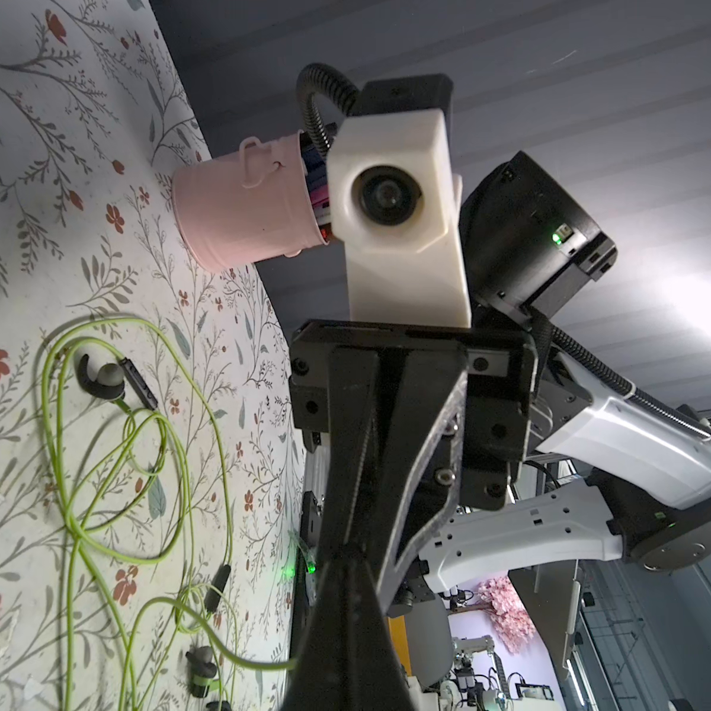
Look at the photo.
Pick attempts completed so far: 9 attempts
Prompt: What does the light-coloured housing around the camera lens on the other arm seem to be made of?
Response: It looks like plastic.

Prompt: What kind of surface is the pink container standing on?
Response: A white, floral-patterned surface.

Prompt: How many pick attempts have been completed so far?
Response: 9 attempts

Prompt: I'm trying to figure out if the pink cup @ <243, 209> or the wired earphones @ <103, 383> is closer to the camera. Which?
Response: the wired earphones

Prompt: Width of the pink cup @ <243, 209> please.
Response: approximately 11.5 cm

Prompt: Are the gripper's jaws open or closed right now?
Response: They look closed.

